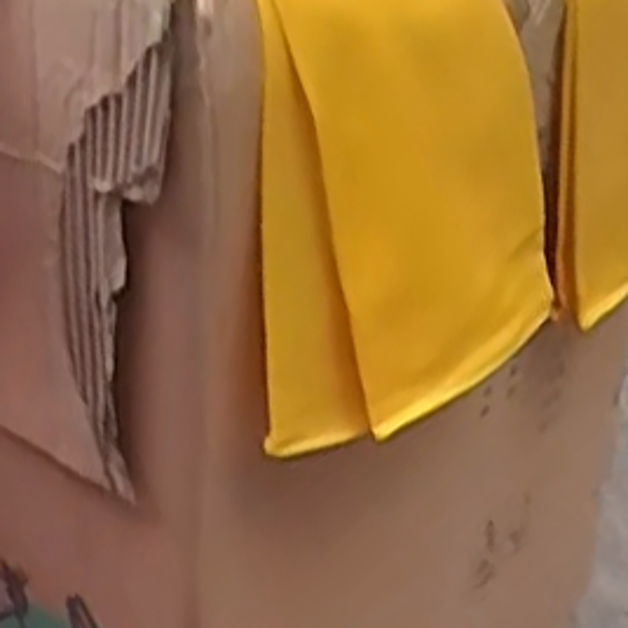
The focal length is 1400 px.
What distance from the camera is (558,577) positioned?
4.091 feet

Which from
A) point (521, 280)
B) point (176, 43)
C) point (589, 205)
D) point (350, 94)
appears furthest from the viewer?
point (589, 205)

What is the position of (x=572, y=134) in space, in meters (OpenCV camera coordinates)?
(0.154, -0.106, 0.859)

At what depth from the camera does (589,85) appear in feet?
2.799

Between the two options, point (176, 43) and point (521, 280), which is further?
point (521, 280)

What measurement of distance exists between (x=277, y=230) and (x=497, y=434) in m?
0.360

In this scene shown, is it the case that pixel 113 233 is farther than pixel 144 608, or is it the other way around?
pixel 144 608

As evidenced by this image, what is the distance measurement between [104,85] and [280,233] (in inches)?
4.07

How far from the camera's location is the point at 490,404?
92.0 centimetres

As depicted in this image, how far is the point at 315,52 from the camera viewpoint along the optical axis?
2.082 feet

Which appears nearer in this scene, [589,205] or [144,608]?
[144,608]

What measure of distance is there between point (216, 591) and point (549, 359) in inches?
12.75

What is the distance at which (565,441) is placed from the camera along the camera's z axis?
110.5cm

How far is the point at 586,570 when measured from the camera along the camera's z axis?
1299 mm

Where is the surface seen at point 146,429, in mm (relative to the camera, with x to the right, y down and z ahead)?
(-87, 60, 720)

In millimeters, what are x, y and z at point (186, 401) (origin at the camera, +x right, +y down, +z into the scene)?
(-64, 44, 706)

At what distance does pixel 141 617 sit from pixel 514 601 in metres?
0.462

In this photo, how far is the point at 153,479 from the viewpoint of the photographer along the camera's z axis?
74.0 cm

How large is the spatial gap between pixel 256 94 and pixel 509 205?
193 mm

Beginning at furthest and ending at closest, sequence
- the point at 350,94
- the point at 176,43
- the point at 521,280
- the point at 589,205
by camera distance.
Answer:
the point at 589,205, the point at 521,280, the point at 350,94, the point at 176,43

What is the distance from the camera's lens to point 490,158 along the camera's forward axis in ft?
2.469

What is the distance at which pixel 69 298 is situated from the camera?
0.688 m

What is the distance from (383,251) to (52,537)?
273 mm
